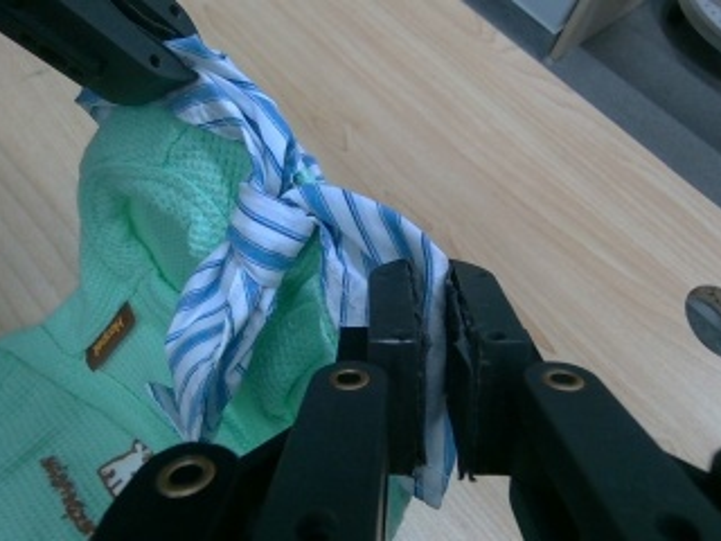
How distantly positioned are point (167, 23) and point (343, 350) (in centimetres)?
10.1

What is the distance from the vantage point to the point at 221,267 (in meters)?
0.102

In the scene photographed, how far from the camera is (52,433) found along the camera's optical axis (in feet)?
0.670

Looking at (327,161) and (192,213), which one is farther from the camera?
(327,161)

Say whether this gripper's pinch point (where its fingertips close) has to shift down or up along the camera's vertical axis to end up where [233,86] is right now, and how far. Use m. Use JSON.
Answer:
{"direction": "up", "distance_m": 0.053}

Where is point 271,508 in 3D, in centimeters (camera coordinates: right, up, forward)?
(-0.9, -2.4, 4.9)

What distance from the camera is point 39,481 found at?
0.197 m

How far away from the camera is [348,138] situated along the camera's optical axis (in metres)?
0.308

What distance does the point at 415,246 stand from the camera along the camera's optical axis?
0.294ft

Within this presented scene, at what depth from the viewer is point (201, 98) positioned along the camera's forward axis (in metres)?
0.128

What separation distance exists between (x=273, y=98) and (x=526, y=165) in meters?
0.170

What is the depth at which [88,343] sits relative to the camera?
222mm

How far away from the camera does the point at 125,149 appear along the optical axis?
131 millimetres

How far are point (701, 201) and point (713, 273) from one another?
0.059 meters

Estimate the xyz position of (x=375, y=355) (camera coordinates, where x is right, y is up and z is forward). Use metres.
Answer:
(0.002, -0.013, 0.074)

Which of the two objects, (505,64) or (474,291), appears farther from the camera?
(505,64)

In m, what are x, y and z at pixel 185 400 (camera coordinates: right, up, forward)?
(-0.033, -0.025, 0.096)

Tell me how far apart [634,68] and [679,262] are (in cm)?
121.5

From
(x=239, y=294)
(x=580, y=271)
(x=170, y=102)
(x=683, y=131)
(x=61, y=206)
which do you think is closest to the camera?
(x=239, y=294)

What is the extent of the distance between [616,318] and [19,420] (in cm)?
29.5

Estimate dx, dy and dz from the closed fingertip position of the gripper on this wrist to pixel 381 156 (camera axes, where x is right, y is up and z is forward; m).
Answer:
(-0.001, 0.077, 0.193)

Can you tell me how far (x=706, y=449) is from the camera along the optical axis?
244mm

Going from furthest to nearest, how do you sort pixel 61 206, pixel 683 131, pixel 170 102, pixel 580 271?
pixel 683 131 > pixel 580 271 > pixel 61 206 > pixel 170 102

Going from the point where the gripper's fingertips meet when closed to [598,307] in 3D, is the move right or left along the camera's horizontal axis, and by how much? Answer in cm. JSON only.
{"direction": "right", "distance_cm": 12.2}

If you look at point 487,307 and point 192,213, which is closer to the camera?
point 487,307

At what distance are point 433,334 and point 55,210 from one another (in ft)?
0.794

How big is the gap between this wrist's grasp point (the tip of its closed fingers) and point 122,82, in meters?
0.090
